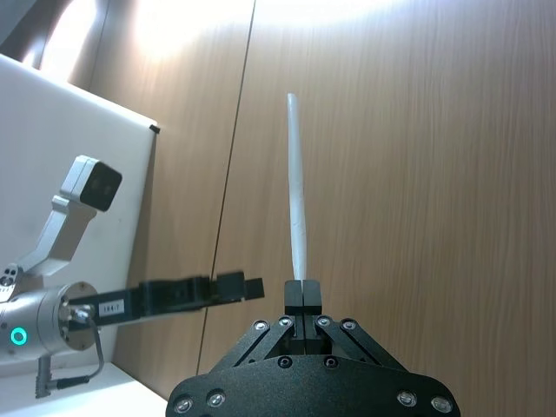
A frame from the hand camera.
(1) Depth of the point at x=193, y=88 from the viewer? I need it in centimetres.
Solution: Roughly 90.2 cm from the viewpoint.
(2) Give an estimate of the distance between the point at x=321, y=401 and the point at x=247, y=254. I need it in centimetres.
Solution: That's roughly 58.7 cm.
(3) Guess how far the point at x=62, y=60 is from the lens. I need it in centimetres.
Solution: The point at x=62, y=60 sits about 140.2 cm away.
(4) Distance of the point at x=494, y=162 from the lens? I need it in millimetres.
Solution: 429 mm, roughly.
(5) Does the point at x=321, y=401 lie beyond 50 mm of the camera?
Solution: yes
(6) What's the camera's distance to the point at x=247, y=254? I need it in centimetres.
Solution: Looks like 67.8 cm.
